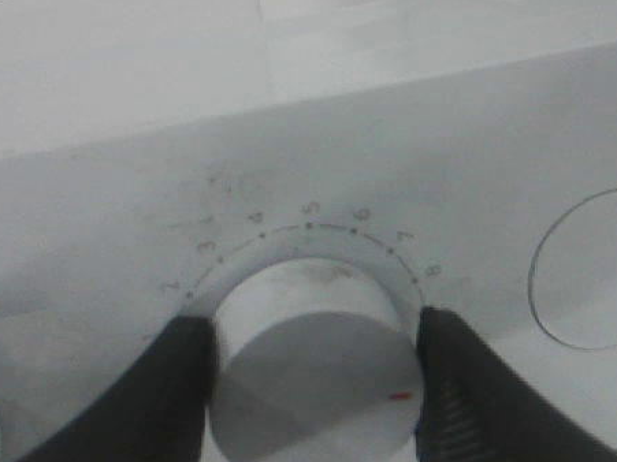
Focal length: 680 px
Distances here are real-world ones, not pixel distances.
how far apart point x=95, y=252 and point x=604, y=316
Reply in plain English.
The actual distance between point x=95, y=252 and point x=604, y=316 is close to 9.9 cm.
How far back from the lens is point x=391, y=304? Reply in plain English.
In this image, the depth of point x=391, y=304 is roughly 11.9 cm.
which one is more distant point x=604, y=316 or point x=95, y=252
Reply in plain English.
Ranking point x=604, y=316 and point x=95, y=252 by depth, the farther comes out as point x=604, y=316.
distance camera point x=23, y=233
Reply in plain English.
Measured from the camera, point x=23, y=233 is 11.1 cm away.
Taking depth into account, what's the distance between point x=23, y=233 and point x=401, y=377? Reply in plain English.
Going straight from point x=23, y=233 to point x=401, y=377 covers 6.6 cm.
